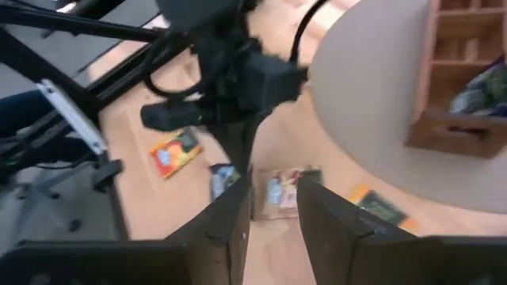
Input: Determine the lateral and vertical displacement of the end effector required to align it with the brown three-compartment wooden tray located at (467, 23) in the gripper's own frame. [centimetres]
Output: right: 24.5 centimetres and up: 8.4 centimetres
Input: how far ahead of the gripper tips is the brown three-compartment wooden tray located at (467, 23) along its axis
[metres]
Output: 0.236 metres
